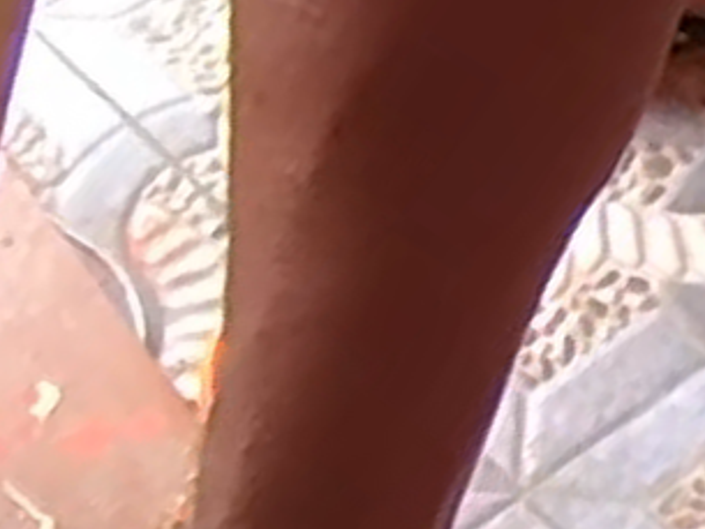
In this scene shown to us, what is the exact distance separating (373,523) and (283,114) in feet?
0.29

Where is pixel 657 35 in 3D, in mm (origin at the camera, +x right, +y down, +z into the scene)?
(63, -47, 357)

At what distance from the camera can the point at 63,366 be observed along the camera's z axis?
2.402 ft

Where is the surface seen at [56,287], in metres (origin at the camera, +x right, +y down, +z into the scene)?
(-0.134, 0.010, 0.764)

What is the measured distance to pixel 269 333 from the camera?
1.136 ft

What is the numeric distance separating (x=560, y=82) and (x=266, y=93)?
5.9 cm

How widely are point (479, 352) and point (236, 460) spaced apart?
0.06 meters

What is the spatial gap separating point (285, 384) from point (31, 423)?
38.3 centimetres

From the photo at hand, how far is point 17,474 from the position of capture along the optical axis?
2.256 ft

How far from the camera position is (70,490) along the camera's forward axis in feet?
2.25

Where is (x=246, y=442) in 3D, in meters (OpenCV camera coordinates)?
(-0.022, 0.037, 0.349)

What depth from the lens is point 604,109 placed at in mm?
357

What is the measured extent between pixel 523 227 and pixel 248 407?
0.07 m

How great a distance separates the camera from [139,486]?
0.69 meters

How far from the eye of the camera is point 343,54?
32.9 cm

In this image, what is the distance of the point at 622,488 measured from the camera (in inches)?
27.09

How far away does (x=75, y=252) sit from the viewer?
0.78m
